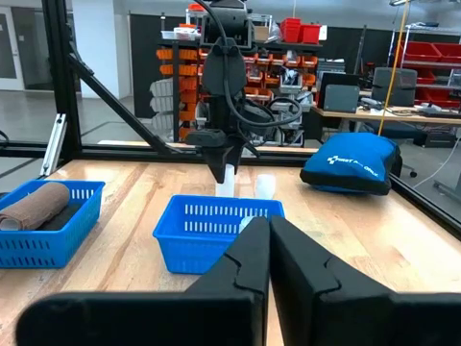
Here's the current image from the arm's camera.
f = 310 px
In reality, the brown woven roll at (24, 215) is 1.5 inches wide.
The real-world distance between the blue pouch at (348, 167) and the brown woven roll at (24, 215) is approximately 19.9 inches.
Between the brown woven roll at (24, 215) and the blue pouch at (348, 167), the greater distance from the camera belongs to the blue pouch.
